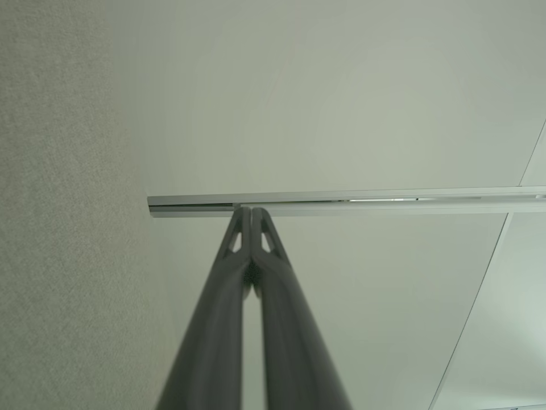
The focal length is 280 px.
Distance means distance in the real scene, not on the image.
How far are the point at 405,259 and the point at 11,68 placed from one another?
87.9cm

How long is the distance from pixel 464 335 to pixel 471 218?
1.400 feet

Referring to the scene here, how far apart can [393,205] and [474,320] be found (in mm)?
518

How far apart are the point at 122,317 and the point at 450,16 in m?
0.756

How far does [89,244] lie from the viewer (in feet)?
0.825

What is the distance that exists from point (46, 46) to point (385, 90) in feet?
1.982

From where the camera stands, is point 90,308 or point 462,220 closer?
point 90,308

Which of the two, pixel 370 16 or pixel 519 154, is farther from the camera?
pixel 519 154

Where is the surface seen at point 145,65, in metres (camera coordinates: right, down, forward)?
(-0.273, -0.301, 0.579)

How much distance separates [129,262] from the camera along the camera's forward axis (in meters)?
0.334

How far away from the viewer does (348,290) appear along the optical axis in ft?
2.760

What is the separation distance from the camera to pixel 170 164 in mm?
684

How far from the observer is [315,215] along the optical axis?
2.492ft

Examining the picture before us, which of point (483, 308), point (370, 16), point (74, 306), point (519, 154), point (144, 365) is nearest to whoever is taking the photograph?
point (74, 306)

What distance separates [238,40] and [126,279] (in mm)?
504

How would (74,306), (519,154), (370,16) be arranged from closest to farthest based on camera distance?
(74,306)
(370,16)
(519,154)

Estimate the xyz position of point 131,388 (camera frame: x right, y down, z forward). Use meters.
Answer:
(-0.163, 0.213, 0.320)

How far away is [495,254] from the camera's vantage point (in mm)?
794

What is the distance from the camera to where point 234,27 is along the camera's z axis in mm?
556

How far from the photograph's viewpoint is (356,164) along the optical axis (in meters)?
0.698

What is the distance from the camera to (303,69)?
0.593 meters

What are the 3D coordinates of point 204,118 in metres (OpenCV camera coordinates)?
(-0.156, -0.202, 0.636)
